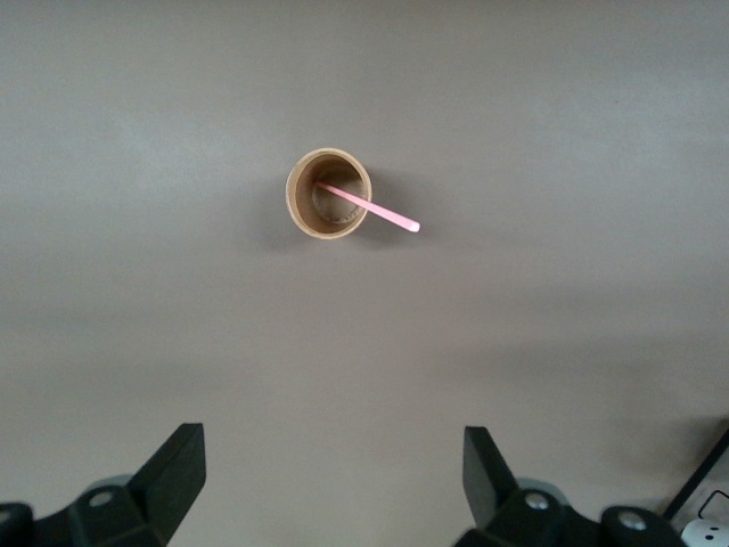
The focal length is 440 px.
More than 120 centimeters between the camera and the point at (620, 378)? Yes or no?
no

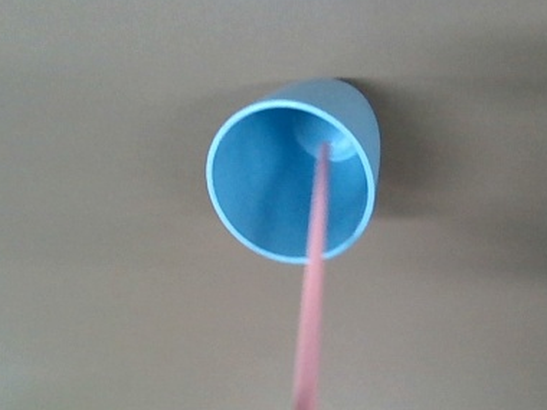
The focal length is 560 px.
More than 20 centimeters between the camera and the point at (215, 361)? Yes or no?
yes

